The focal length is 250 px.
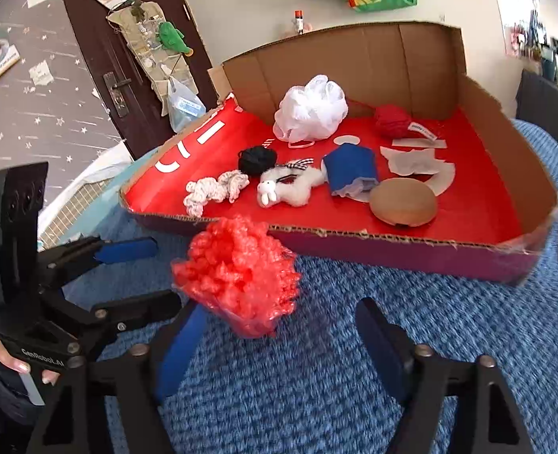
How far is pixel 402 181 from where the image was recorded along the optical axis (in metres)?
0.175

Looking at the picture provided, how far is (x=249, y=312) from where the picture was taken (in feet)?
0.334

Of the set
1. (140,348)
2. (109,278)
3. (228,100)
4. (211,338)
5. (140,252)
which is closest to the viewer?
(140,348)

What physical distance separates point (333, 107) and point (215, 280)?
243 mm

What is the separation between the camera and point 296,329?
0.132 m

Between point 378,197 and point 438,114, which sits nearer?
point 378,197

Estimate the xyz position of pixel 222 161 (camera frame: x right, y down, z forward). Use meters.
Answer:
(-0.077, -0.090, 0.318)

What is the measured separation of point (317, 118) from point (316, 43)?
0.417 ft

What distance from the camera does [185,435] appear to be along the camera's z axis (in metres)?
0.093

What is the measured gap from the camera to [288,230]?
130mm

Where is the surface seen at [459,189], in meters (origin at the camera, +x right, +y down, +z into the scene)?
(0.151, -0.033, 0.162)

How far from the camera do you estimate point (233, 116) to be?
372 millimetres

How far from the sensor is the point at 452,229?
0.138 meters

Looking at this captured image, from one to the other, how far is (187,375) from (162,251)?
13.6 centimetres

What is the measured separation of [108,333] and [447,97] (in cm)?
40.4

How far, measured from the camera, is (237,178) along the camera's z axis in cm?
24.0

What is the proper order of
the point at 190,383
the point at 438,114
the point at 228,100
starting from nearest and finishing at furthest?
the point at 190,383
the point at 438,114
the point at 228,100

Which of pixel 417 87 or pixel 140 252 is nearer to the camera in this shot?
pixel 140 252

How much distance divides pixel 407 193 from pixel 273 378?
0.155 m

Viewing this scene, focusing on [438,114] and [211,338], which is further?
[438,114]

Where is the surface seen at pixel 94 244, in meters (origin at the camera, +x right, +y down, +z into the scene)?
(-0.164, 0.013, 0.171)

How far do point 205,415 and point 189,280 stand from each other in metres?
0.080

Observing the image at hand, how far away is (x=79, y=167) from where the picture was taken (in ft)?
2.468
